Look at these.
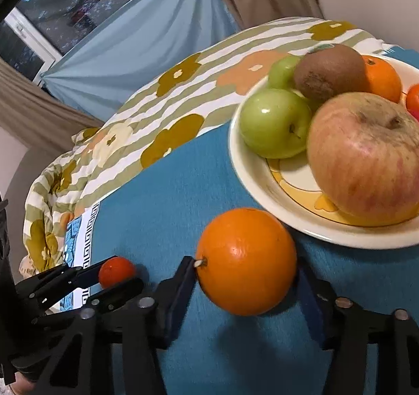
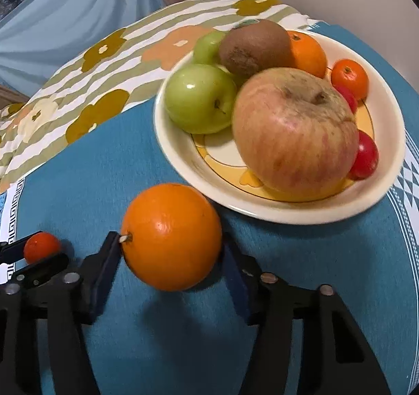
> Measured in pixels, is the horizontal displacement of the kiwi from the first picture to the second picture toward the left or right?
left
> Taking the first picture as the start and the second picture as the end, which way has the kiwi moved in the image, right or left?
left
